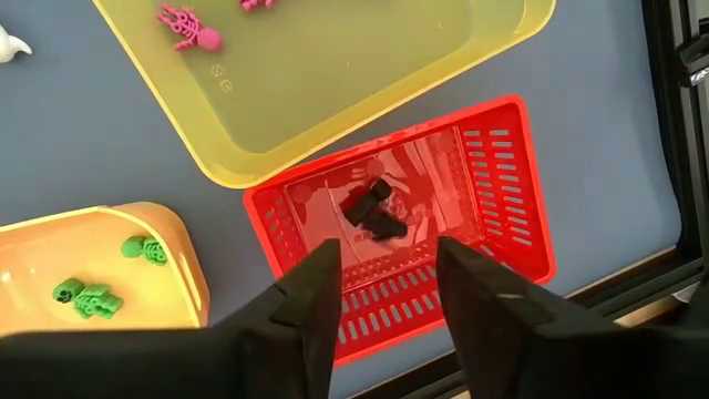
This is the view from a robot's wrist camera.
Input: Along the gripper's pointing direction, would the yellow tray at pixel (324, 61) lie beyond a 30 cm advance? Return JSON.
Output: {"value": false}
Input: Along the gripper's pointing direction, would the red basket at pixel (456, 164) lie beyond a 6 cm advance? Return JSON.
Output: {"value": true}
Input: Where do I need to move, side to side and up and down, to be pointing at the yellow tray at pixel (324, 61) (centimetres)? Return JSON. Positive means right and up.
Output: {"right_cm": -2.8, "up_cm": 5.7}
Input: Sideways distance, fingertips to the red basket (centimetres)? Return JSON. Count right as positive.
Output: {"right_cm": 6.0}
